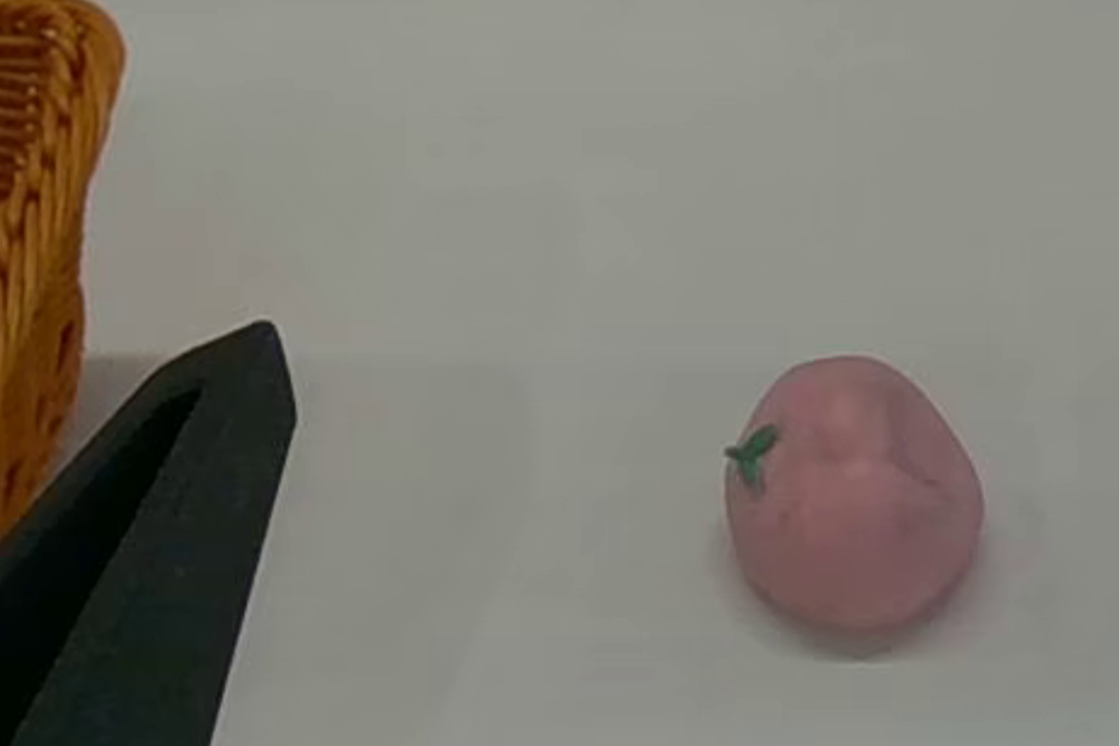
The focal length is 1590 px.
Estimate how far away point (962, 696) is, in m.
0.449
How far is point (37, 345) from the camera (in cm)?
45.7
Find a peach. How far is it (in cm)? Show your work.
Location: (848, 473)
Edges: (757, 410), (943, 597)
Size in the image = sqrt((943 - 757)**2 + (597 - 410)**2) = 264 px
Actual size ~ 7.6 cm
Distance from the camera = focal length * actual size / size in the image = 1590 * 7.6 / 264 = 45.8 cm
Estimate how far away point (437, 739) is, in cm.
44.1
